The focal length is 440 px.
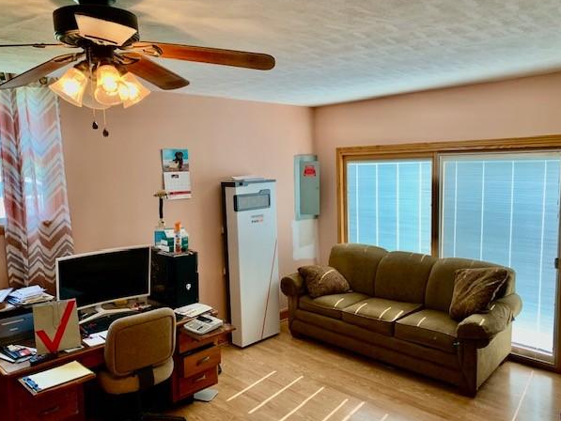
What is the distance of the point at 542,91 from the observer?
142 inches

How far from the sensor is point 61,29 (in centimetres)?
151

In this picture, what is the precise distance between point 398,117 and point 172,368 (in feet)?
10.7

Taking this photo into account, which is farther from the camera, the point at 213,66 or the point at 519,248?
the point at 519,248

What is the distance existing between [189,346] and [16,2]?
238 centimetres

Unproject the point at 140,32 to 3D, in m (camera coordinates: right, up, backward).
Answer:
(-0.67, 0.86, -2.11)

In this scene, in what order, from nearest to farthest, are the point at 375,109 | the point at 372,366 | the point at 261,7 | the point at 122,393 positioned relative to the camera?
the point at 261,7, the point at 122,393, the point at 372,366, the point at 375,109

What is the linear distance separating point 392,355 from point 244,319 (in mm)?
1446

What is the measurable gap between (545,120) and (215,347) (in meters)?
3.23

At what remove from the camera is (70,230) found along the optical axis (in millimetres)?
3301

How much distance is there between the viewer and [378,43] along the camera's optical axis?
8.16ft

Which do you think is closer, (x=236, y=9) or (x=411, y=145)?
(x=236, y=9)

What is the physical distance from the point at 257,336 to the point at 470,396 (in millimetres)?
2024

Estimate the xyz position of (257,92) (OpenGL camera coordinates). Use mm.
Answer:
(-219, 1096, -4074)

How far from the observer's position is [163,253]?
3.44 meters

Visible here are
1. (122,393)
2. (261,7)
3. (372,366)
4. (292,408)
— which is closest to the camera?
(261,7)

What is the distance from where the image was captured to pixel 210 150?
14.1 feet

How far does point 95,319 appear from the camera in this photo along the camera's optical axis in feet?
9.96

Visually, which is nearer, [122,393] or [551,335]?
[122,393]

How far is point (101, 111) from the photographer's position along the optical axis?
3.50 metres

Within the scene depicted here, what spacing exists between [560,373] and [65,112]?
4522mm

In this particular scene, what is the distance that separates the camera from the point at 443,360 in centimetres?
343

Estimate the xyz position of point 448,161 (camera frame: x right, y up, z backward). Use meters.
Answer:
(1.64, 0.48, -4.29)
